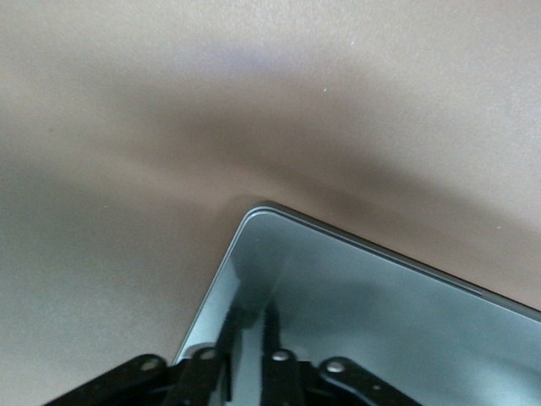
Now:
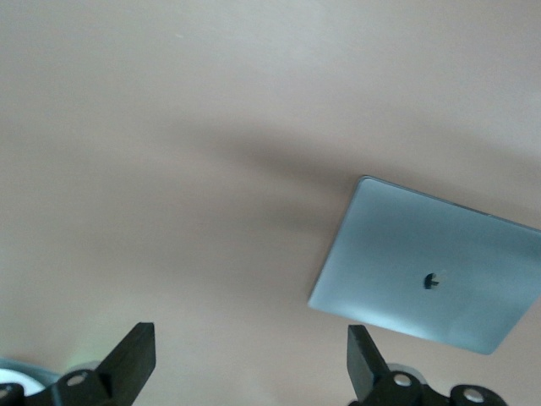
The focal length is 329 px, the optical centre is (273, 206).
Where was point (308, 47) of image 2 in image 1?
out of view
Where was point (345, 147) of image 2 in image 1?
[197, 113]
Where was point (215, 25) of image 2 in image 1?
out of view
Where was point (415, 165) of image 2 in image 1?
[401, 190]
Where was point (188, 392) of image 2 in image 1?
out of view
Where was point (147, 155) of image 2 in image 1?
out of view
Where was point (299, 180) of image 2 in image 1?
[65, 197]
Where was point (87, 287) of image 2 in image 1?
out of view
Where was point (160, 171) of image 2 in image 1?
out of view
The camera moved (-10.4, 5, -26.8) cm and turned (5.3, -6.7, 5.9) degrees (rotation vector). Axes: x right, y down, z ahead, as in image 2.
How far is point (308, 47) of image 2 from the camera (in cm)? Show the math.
Match in image 1: out of view, so can't triangulate
Estimated depth ≈ 35.8 cm
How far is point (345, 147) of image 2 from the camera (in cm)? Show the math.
Match in image 1: (197, 113)
Lens distortion: small
With the camera's turn undone = (197, 113) rotated by (-5.3, 6.7, -5.9) degrees = (231, 153)
Disparity in x = 231 − 345 = -114 px
Pixels from centre = 231 − 273 = -42 px
Depth = (focal length × move right − pixels from centre × move ahead) ÷ disparity = (329 × (-10.4) − (-42) × (-26.8)) ÷ (-114) = (-3421.6 − 1125.6) ÷ (-114) = -4547.2 ÷ (-114) = 39.9 cm
